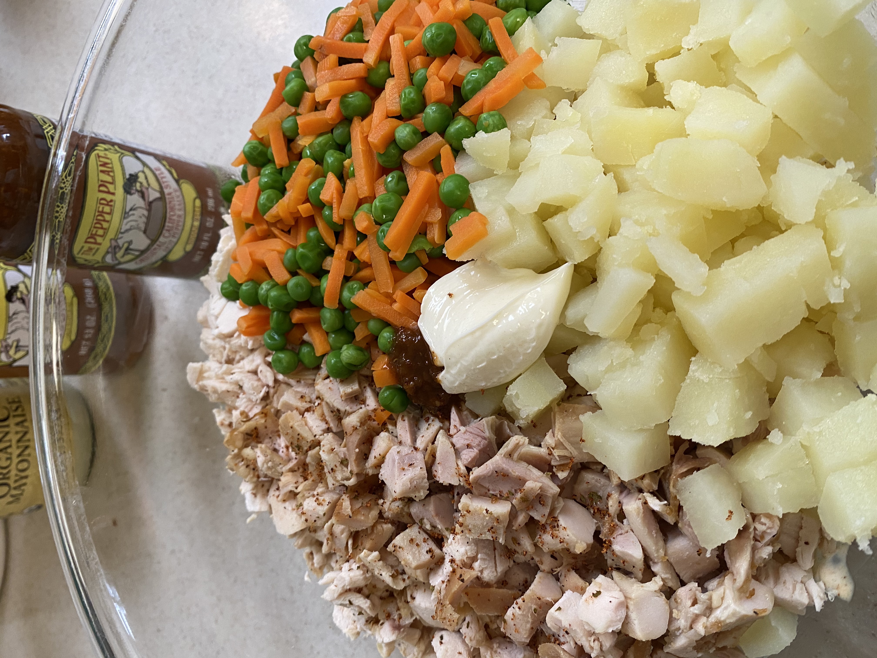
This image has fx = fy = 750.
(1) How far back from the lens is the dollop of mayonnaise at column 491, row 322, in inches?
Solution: 7.3 inches
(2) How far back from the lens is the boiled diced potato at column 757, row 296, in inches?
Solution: 6.3 inches
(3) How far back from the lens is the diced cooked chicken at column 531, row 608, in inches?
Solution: 7.7 inches
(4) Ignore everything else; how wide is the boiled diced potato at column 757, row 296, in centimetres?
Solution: 2.0 centimetres
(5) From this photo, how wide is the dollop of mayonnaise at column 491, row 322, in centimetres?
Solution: 3.1 centimetres
